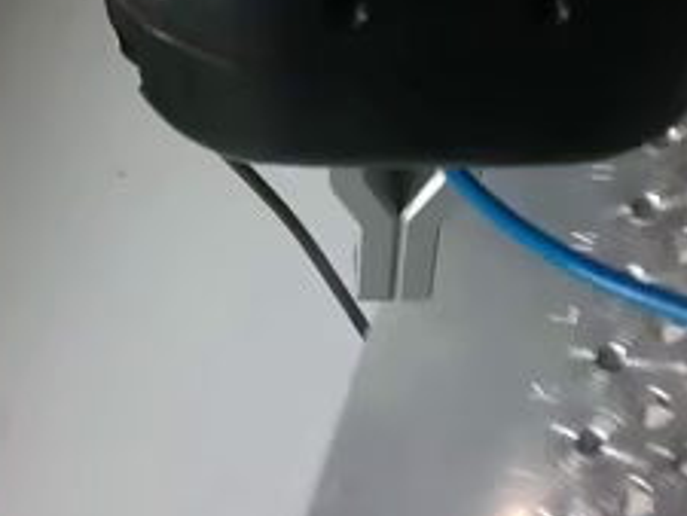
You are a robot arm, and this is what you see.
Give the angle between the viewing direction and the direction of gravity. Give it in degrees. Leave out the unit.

39

